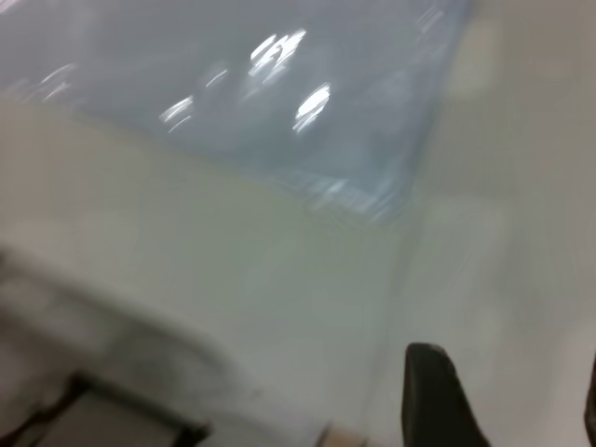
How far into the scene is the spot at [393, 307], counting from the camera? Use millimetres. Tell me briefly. Close to 395 mm.
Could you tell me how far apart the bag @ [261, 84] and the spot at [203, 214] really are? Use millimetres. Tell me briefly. Just about 101 mm.
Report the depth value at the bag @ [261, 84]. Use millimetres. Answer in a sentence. I'd say 355 mm.
